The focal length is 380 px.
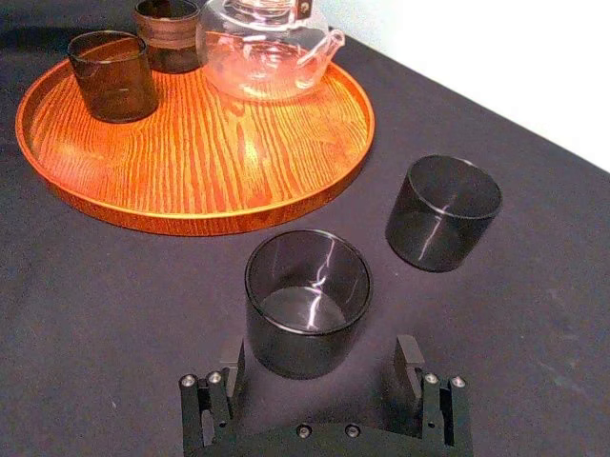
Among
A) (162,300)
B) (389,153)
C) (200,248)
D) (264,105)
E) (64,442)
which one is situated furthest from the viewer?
(264,105)

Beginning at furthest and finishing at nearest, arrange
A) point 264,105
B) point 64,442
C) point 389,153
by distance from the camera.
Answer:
point 264,105 > point 389,153 > point 64,442

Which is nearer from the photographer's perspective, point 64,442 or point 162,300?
point 64,442

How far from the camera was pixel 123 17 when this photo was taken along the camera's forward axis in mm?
528

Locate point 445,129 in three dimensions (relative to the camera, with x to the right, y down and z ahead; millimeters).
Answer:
(149, -113, 405)

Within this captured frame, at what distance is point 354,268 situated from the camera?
0.709ft

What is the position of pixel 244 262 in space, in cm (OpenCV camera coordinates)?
(-4.4, 1.9, 26.1)

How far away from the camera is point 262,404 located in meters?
0.201

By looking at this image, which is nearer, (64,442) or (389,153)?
(64,442)

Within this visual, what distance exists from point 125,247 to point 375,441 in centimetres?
21.2

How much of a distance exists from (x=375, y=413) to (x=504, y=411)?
7.5 centimetres

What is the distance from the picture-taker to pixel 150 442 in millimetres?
184

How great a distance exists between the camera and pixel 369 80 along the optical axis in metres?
0.466

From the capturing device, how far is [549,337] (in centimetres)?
24.5

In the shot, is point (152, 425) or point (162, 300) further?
point (162, 300)

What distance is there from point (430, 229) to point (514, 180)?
168mm

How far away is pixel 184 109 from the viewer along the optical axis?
1.232ft

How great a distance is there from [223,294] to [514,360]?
7.38 inches

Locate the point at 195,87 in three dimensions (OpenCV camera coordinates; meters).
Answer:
(-0.122, -0.161, 0.408)

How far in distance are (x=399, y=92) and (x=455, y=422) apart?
39.9 cm

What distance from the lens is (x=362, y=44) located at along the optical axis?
541 mm

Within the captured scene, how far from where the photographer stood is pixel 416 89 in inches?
18.19
